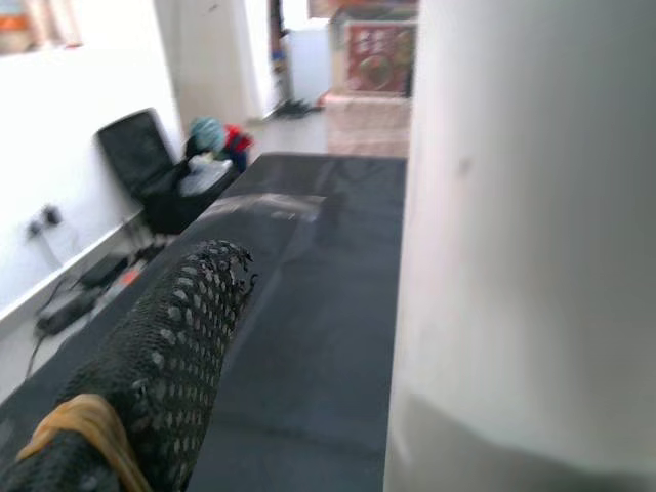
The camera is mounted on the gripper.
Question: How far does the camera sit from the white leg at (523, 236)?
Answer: The depth is 4.5 cm.

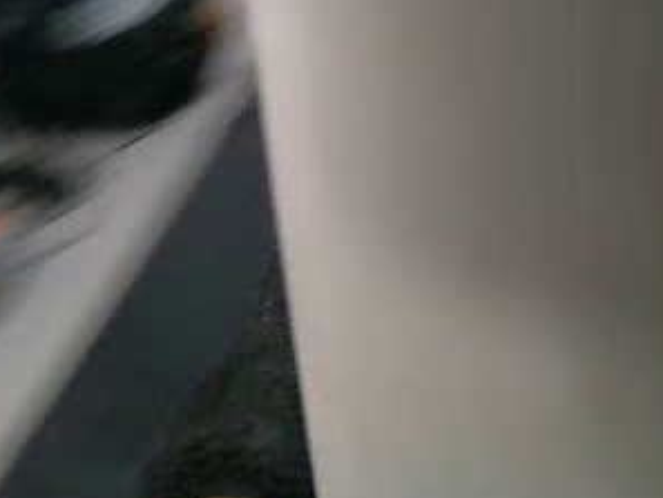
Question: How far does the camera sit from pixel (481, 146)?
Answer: The depth is 4.6 cm.

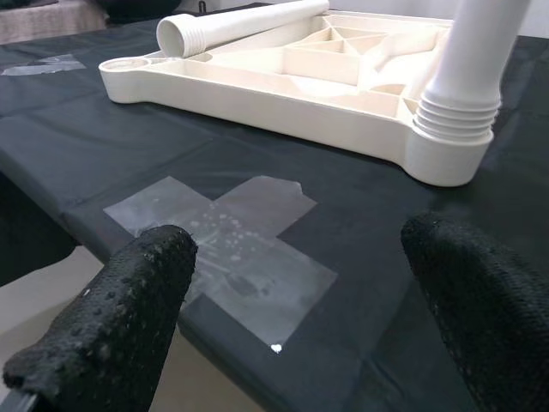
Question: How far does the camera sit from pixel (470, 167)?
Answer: The depth is 21.3 cm.

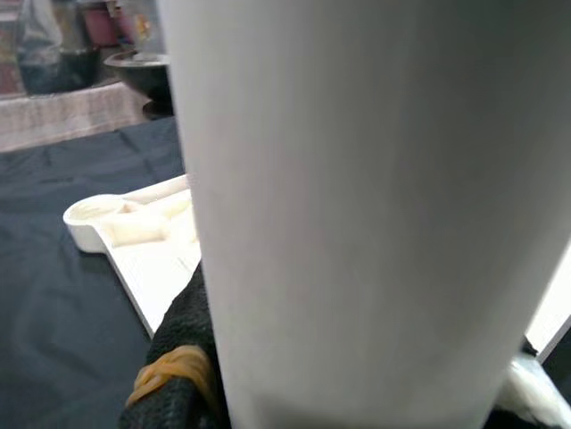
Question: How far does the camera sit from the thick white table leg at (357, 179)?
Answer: The depth is 4.3 cm.

